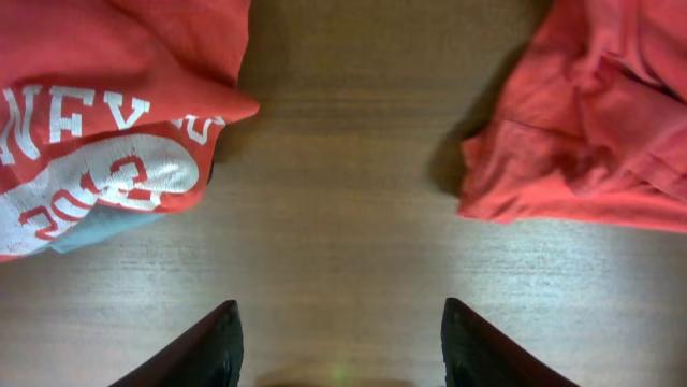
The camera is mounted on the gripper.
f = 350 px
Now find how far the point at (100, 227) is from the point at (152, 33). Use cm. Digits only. 13.1
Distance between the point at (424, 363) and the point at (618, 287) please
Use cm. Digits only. 21.0
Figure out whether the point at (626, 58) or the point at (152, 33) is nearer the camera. point at (152, 33)
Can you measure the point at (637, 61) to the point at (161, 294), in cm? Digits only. 43.9
